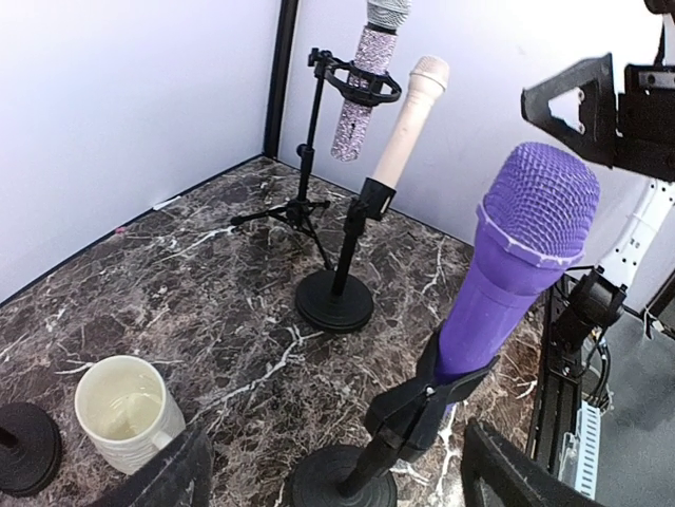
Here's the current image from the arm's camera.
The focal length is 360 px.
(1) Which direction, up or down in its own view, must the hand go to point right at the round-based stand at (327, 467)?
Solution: down
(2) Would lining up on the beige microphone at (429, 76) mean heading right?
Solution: yes
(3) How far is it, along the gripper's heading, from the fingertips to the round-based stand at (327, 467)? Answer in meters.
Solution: ~0.146 meters
